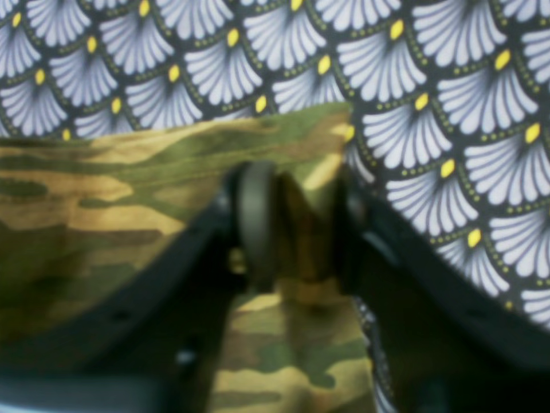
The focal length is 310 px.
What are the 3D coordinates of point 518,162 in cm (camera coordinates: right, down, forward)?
(8.0, -1.5, 9.7)

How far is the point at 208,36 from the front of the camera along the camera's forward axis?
0.118m

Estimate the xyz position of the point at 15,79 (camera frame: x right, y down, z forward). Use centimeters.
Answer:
(-10.6, -5.2, 13.7)

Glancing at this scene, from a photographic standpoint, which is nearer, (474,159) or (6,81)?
(474,159)

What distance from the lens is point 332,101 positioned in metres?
0.109

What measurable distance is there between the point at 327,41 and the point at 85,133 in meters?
0.101

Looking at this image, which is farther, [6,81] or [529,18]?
[6,81]

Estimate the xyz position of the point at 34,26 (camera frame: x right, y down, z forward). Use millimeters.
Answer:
(-96, -72, 133)

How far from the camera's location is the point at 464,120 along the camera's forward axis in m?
0.099

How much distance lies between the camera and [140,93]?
0.127m

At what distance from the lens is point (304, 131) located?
11.2 centimetres

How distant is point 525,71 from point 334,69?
0.203 feet

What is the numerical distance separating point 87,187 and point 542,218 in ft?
0.560

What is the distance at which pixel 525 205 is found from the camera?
0.318 feet

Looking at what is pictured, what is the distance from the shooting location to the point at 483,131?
3.88 inches

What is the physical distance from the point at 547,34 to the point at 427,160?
0.053 metres

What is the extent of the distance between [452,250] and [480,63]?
6.3cm

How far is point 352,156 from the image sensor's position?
0.110 m

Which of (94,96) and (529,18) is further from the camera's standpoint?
(94,96)

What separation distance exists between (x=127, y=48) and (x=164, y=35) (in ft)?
0.051

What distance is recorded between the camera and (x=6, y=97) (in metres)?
0.138
